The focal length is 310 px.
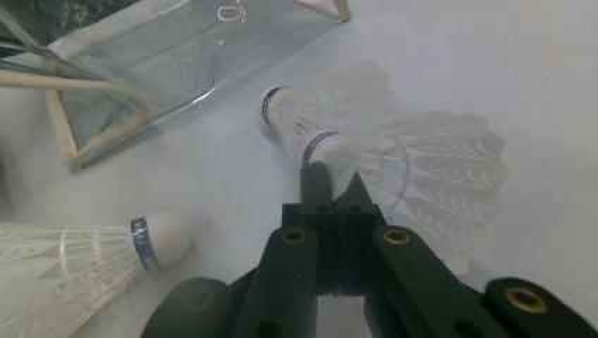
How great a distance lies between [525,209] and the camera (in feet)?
0.431

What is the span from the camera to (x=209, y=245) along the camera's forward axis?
0.154 m

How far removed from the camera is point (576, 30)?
0.193 metres

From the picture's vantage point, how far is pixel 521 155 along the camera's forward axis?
14.8 cm

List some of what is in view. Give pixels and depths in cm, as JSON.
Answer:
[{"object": "white shuttlecock", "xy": [423, 169], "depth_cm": 12.8}]

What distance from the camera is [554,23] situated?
0.202 meters

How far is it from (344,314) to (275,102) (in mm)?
122

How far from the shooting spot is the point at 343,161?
4.91 inches

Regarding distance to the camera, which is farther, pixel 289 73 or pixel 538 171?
pixel 289 73

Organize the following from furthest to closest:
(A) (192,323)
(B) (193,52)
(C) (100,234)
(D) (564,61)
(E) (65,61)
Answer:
(E) (65,61), (B) (193,52), (D) (564,61), (C) (100,234), (A) (192,323)

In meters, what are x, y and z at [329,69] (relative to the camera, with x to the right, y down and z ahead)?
(0.022, -0.072, 0.223)

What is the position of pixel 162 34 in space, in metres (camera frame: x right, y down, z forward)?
(-0.143, -0.141, 0.321)

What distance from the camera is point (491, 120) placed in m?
0.165

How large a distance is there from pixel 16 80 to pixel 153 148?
0.259 feet

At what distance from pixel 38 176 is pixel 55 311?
0.144m

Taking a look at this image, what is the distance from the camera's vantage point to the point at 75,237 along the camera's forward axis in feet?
0.418

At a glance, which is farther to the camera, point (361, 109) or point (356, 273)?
point (361, 109)

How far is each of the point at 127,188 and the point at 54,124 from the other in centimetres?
10.4
